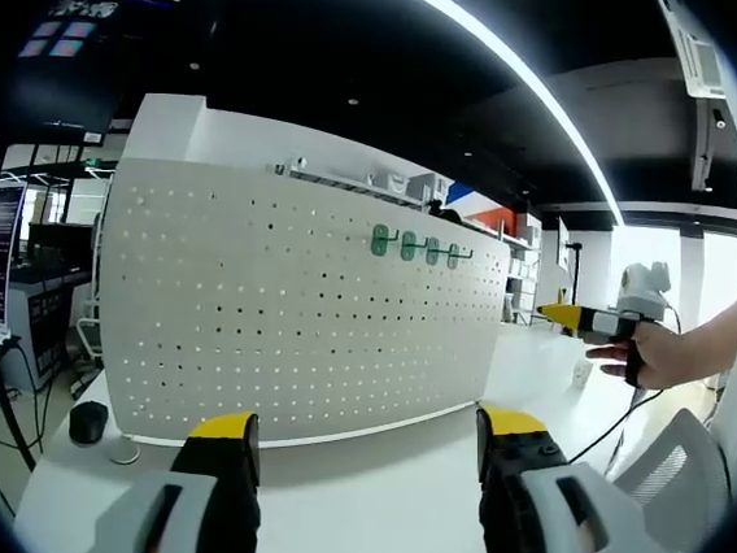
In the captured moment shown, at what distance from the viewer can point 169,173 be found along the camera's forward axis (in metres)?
0.239

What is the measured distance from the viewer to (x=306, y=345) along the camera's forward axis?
1.138ft

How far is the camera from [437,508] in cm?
23.7

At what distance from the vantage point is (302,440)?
351mm

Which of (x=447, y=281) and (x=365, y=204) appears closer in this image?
(x=365, y=204)

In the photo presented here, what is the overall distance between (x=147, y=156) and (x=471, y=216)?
4.487 meters

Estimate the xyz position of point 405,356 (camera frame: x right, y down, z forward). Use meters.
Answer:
(0.061, 0.130, 0.432)

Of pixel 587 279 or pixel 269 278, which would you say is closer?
pixel 269 278

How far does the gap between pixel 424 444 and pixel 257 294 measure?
1.156 feet

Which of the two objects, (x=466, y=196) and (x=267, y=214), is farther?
(x=466, y=196)

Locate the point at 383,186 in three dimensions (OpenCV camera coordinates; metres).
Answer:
(0.164, -0.985, 2.887)

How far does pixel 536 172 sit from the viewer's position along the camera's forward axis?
330.8cm

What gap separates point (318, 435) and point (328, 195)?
0.351 meters

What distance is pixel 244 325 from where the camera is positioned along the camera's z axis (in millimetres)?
304

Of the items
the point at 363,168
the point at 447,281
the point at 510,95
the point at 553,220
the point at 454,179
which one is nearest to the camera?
the point at 447,281

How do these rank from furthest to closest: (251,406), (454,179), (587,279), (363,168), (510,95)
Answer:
(587,279) > (454,179) > (363,168) > (510,95) > (251,406)

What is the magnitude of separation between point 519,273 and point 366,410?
4131mm

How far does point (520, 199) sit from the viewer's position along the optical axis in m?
4.141

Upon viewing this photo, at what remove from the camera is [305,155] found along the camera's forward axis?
2.766m

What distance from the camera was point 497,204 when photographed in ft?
14.569

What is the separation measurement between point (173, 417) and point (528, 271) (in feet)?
16.262

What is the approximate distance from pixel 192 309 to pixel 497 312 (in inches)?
22.45

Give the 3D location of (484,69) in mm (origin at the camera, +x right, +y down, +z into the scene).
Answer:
(1063, -1904, 1811)
